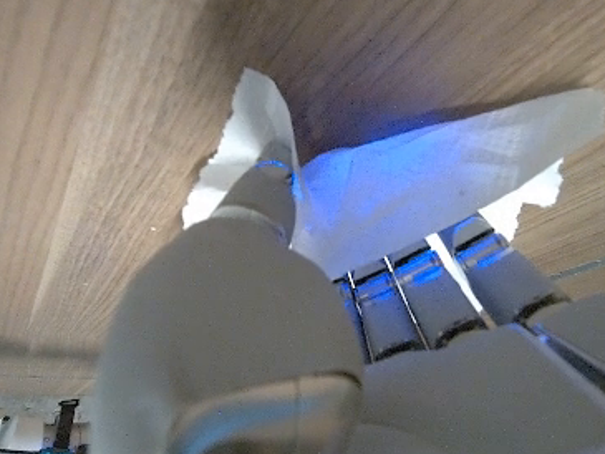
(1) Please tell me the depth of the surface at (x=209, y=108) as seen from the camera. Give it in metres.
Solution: Roughly 0.124 metres.
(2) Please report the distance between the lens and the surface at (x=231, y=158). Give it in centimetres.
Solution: Maybe 14.2 centimetres.
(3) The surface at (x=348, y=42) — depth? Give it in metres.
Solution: The surface at (x=348, y=42) sits about 0.107 metres away.
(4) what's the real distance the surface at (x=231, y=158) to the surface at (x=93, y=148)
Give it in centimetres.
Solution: approx 5.0 centimetres
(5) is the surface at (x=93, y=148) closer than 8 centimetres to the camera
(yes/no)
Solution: No
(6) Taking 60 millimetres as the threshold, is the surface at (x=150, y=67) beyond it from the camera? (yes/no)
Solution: Yes
